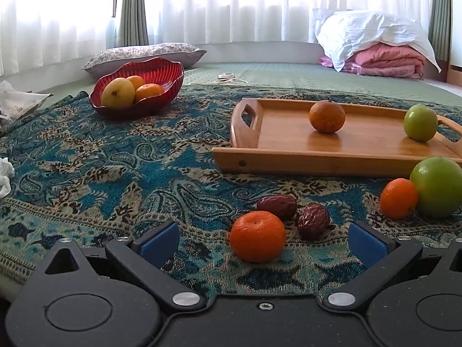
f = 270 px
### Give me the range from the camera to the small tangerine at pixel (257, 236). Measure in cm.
15.5

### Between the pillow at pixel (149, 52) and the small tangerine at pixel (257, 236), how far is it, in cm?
139.6

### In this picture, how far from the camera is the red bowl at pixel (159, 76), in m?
0.604

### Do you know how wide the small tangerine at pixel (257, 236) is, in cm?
3.6

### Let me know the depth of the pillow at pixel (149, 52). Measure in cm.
124.8

